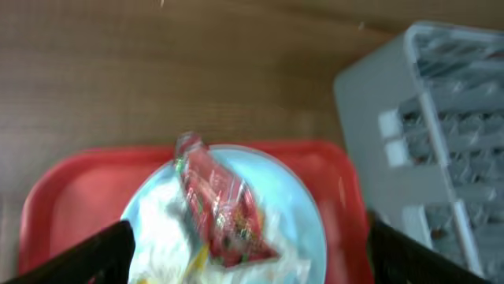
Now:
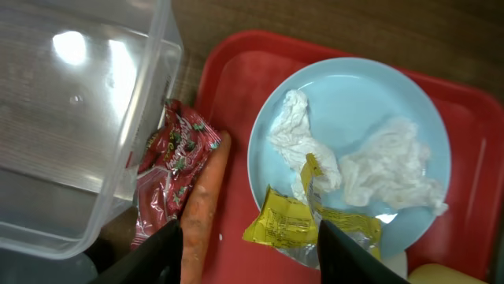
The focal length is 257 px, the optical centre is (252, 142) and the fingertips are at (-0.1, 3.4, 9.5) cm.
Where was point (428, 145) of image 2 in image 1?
[290, 196]
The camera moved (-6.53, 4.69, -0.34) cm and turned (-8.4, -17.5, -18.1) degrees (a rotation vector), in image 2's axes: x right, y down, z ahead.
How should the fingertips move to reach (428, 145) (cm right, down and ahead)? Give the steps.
Same point in image 1: (290, 196)
Lens distortion: small
Corrected for the turn = (290, 196) rotated by (8.4, 17.5, 18.1) degrees = (359, 183)
Disparity in x = 359 - 428 = -69 px
Pixels from centre = 359 - 252 = 107 px
Depth = (focal length * move right - pixels from centre * move ahead) / disparity = (257 * (-6.53) - 107 * (-0.34)) / (-69) = (-1678.21 - (-36.38)) / (-69) = -1641.83 / (-69) = 23.8 cm
Right of the camera ~ 16.6 cm
Down from the camera ~ 0.3 cm
Offset = (right, down, depth) - fingertips = (16.6, 0.3, 23.8) - (-0.1, 3.4, 9.5) = (16.7, -3.1, 14.3) cm
Is that point where the fingertips would close? no
